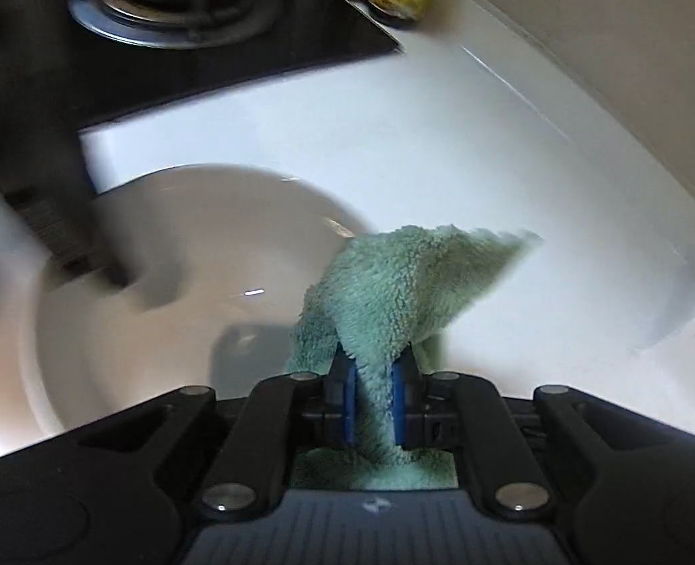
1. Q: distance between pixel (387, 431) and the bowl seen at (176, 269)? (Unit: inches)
7.1
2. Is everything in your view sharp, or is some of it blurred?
Some of it is blurred
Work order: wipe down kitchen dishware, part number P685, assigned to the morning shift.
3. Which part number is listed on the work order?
P685
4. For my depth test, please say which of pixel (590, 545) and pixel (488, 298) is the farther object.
pixel (488, 298)
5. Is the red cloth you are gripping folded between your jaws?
The cloth between your jaws is green, not red.
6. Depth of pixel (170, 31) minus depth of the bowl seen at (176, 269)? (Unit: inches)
4.5
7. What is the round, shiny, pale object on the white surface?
A bowl or plate
